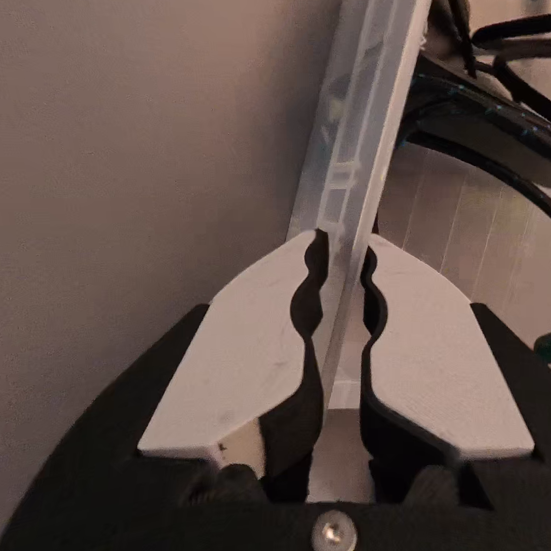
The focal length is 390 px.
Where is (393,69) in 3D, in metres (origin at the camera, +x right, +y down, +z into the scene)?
(0.035, -0.060, 0.107)

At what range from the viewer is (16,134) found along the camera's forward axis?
0.174 m

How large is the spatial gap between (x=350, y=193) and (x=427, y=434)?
0.081m

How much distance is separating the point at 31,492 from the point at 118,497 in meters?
0.014

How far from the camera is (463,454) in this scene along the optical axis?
0.194 feet

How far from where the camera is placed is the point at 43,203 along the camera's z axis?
7.14 inches

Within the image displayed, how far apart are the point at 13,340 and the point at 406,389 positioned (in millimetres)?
177

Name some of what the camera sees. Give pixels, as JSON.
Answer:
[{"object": "clear plastic bin", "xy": [389, 10]}]

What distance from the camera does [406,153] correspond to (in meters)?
0.214

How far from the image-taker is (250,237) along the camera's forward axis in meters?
0.206

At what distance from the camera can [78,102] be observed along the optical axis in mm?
176

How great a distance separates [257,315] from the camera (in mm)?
94

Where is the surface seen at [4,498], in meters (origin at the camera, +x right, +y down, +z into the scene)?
(-0.115, 0.098, 0.203)

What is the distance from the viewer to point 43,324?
0.191 m
